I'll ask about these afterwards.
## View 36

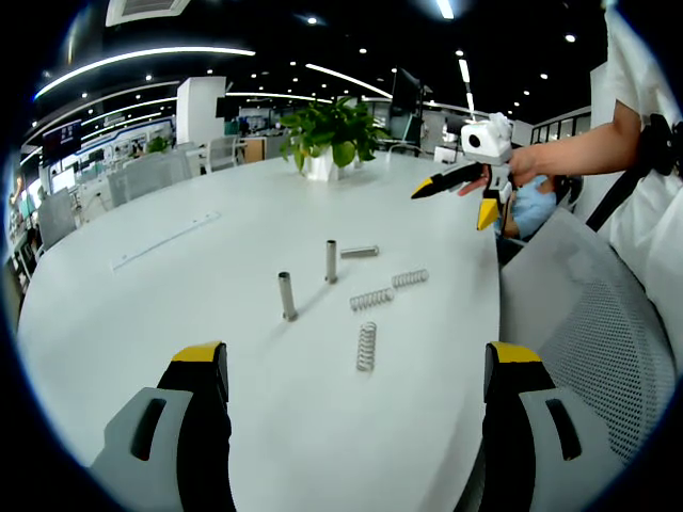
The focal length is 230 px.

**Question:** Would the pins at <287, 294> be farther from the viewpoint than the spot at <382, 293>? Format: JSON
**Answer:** {"result": false}

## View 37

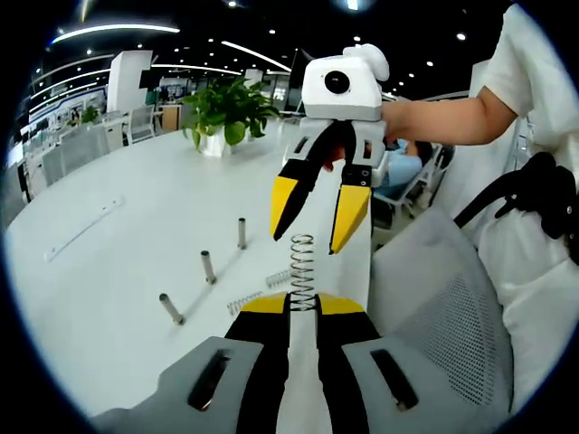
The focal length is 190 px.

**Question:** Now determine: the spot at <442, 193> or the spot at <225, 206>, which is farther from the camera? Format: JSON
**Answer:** {"result": "spot at <442, 193>"}

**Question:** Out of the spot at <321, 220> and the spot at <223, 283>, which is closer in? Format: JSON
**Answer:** {"result": "spot at <223, 283>"}

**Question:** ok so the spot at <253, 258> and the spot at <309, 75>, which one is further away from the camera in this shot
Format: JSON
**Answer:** {"result": "spot at <253, 258>"}

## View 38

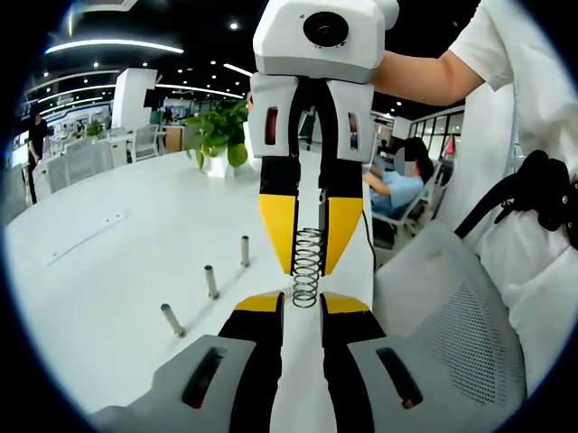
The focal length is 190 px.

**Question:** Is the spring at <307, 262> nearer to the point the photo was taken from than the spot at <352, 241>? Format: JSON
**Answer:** {"result": true}

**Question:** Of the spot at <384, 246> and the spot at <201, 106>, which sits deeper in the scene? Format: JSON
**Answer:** {"result": "spot at <201, 106>"}

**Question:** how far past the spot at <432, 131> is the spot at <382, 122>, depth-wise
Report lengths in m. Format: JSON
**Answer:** {"result_m": 1.375}

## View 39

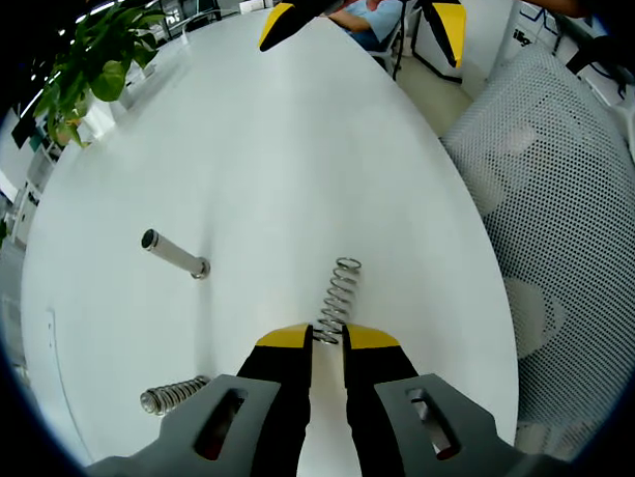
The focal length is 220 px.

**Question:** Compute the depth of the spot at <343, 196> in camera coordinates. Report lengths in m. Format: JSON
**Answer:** {"result_m": 0.159}

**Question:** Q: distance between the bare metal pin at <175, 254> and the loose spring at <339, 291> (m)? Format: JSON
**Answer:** {"result_m": 0.102}

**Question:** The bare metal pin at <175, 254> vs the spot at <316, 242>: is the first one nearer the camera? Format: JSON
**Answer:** {"result": true}

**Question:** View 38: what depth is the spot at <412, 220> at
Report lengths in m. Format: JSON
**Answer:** {"result_m": 2.546}

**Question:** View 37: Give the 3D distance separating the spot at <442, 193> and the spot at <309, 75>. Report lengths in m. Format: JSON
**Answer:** {"result_m": 3.126}

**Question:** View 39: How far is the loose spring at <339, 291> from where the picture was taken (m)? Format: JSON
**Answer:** {"result_m": 0.133}

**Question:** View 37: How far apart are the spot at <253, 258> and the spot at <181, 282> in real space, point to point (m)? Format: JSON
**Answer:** {"result_m": 0.126}

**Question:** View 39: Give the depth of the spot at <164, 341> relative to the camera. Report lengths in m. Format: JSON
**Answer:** {"result_m": 0.121}

